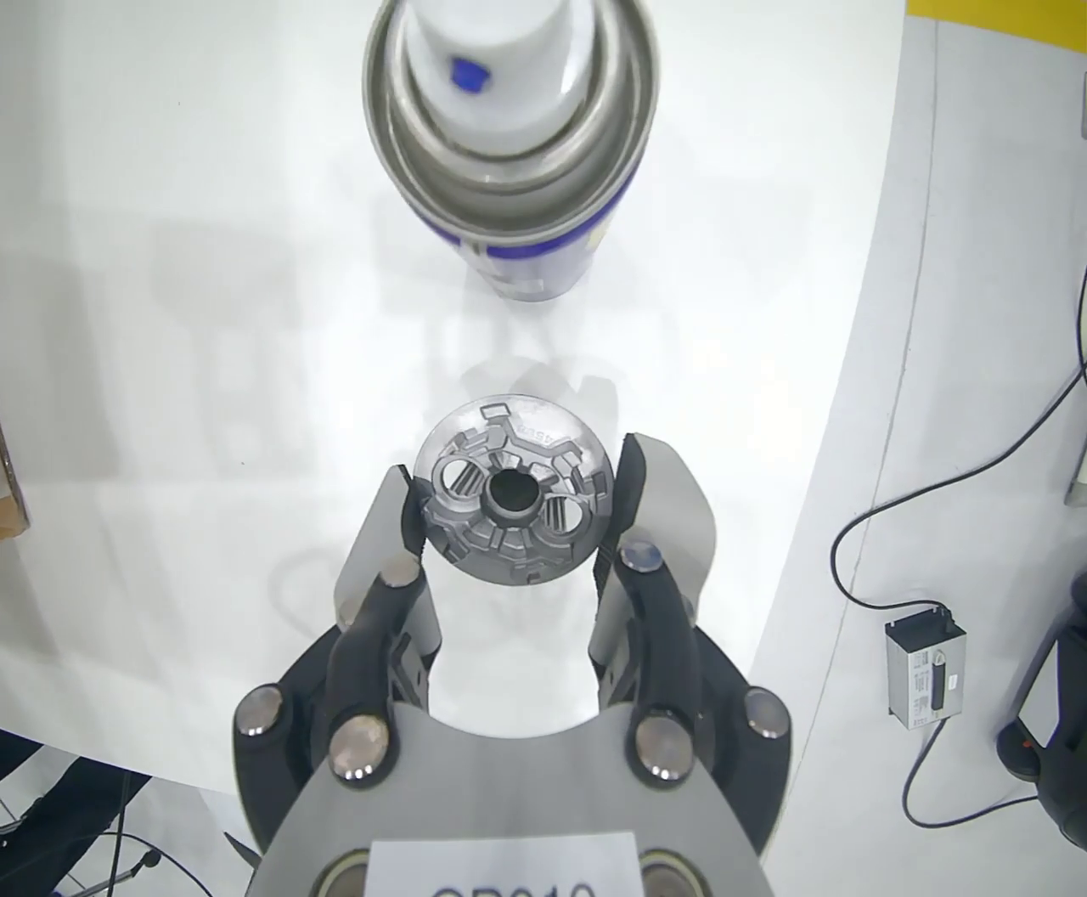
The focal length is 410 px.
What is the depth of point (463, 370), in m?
0.163
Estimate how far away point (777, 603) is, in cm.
80.3
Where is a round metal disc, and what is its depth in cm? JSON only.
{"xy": [504, 493], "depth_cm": 11.4}
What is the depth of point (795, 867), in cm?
98.6
